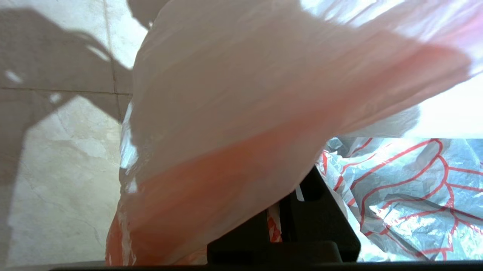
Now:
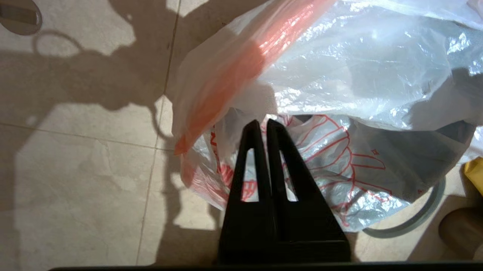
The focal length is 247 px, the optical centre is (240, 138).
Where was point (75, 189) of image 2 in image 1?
[30, 162]
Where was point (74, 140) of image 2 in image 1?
[2, 95]
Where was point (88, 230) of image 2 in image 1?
[65, 211]
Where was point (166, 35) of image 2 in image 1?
out of view
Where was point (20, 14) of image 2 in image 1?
out of view
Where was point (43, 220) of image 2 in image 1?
[6, 205]
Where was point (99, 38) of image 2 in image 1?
out of view
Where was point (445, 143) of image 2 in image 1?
out of view
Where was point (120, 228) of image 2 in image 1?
[103, 205]
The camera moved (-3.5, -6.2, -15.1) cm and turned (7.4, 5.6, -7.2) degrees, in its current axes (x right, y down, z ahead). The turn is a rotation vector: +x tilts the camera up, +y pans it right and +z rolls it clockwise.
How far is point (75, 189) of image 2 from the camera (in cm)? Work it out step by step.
Same point in image 1: (30, 162)
Lens distortion: small
With the camera's turn undone = (30, 162) rotated by (-7.4, -5.6, 7.2) degrees = (-23, 167)
Disparity in x = -23 - 75 = -98 px
Pixels from centre = -23 - 240 = -263 px
Depth = (focal length * move right - pixels from centre * move ahead) / disparity = (247 * (-3.5) - (-263) * (-15.1)) / (-98) = (-864.5 - 3971.3) / (-98) = -4835.8 / (-98) = 49.3 cm
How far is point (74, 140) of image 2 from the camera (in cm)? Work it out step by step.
Same point in image 1: (2, 95)
Lens distortion: small
With the camera's turn undone = (2, 95) rotated by (-7.4, -5.6, 7.2) degrees = (-37, 91)
Disparity in x = -37 - 74 = -111 px
Pixels from centre = -37 - 240 = -277 px
Depth = (focal length * move right - pixels from centre * move ahead) / disparity = (247 * (-3.5) - (-277) * (-15.1)) / (-111) = (-864.5 - 4182.7) / (-111) = -5047.2 / (-111) = 45.5 cm
